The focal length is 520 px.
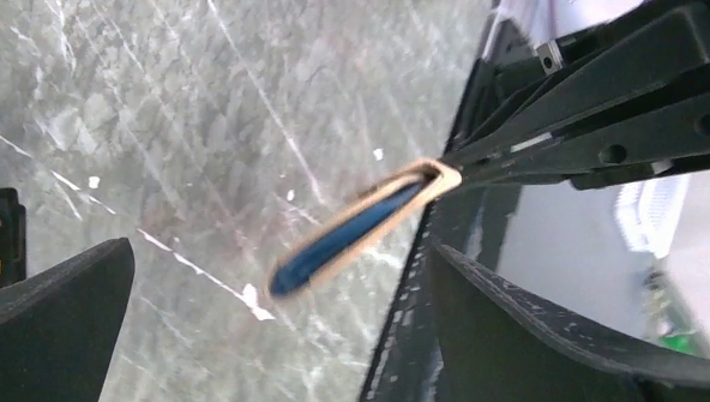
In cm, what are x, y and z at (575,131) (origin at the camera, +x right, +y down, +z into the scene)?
(9.2, -3.0, 23.0)

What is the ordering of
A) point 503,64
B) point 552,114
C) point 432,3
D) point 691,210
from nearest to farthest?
point 552,114 → point 432,3 → point 503,64 → point 691,210

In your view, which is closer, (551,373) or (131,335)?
(551,373)

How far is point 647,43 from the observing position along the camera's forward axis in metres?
0.200

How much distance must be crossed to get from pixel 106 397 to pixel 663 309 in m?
0.885

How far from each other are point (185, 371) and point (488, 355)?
0.833 ft

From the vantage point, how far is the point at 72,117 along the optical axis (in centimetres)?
27.8

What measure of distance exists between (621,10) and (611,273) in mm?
386

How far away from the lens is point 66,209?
0.271 meters

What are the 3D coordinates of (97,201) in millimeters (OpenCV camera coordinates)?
(-148, 0, 283)

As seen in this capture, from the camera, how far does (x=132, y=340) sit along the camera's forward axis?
0.289 meters

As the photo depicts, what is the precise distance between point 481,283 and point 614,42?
6.41 inches

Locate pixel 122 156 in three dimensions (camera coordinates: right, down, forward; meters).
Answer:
(-0.139, -0.027, 0.297)

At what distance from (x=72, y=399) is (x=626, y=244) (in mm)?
860

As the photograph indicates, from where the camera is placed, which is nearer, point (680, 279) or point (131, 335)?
point (131, 335)

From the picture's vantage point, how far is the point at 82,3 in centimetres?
28.8

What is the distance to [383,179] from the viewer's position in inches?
18.04

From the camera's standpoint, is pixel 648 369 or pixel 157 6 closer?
pixel 648 369

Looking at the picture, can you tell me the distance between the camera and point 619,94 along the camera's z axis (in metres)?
0.211

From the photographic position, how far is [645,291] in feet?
2.830

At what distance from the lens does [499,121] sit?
274 millimetres

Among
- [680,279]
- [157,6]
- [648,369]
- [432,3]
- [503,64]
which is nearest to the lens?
[648,369]

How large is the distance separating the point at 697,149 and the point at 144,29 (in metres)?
0.296
